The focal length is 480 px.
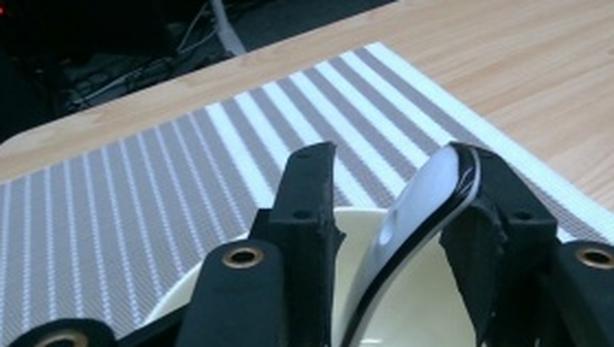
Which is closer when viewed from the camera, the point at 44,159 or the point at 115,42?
the point at 44,159

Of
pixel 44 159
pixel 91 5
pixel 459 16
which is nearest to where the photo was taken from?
pixel 44 159

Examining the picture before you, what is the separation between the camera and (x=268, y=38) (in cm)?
192.4

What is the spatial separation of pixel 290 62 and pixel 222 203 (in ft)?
0.52

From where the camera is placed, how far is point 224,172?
305mm

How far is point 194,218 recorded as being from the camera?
280 mm

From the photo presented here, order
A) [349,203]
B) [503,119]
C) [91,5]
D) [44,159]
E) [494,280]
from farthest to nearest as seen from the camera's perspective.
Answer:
[91,5]
[44,159]
[503,119]
[349,203]
[494,280]

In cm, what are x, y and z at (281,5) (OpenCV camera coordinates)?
(-10.7, -74.6, 214.3)

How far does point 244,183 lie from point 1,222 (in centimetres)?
15.4

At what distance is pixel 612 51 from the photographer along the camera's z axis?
32.3 centimetres

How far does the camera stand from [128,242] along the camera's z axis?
0.28m

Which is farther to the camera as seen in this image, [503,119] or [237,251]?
[503,119]

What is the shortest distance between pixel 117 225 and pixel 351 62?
0.21 meters

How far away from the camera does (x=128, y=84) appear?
73.87 inches

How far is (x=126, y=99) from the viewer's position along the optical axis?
40.0 cm

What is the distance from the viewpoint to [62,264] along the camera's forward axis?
27.4 centimetres

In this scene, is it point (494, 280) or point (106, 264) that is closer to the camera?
point (494, 280)

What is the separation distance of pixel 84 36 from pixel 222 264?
2.00 metres

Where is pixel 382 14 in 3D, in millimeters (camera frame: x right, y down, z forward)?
(70, -145, 430)

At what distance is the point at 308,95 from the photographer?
1.157 ft

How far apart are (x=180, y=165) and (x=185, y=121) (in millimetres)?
50

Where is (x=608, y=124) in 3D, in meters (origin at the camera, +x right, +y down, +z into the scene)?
(0.181, -0.030, 0.269)

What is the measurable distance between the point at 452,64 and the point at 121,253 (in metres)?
0.26
